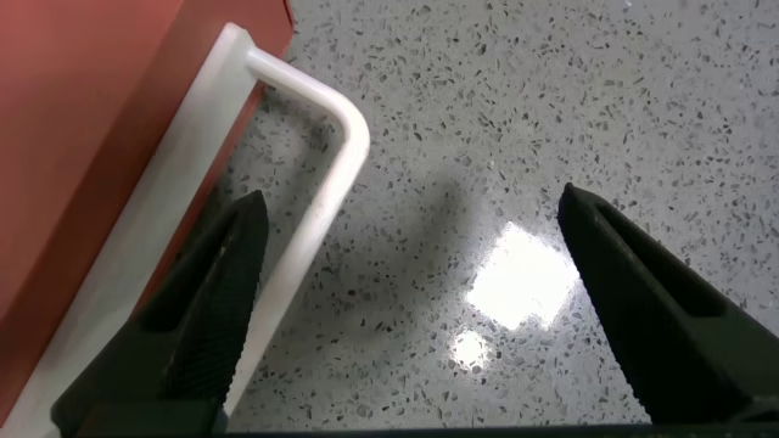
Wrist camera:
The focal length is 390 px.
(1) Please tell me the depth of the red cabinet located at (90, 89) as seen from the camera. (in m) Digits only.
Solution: 0.10
